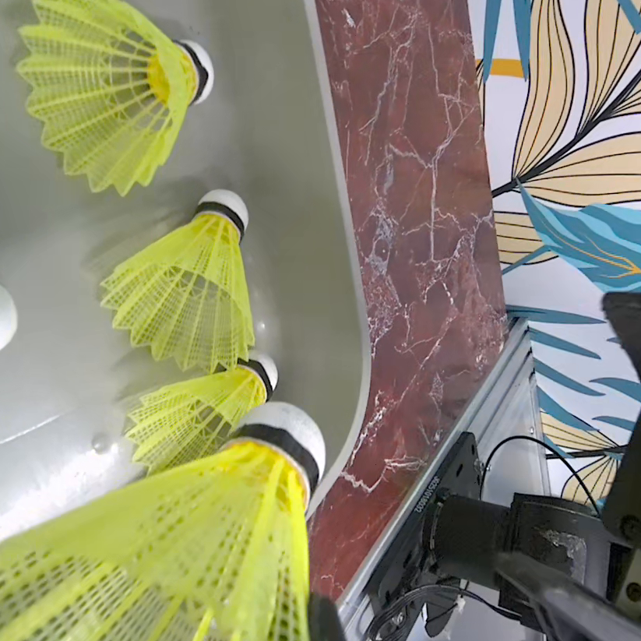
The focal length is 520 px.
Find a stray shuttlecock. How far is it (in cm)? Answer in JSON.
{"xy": [114, 79], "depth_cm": 22.2}
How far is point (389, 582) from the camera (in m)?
0.402
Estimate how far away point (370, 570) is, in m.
0.398
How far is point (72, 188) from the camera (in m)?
0.213
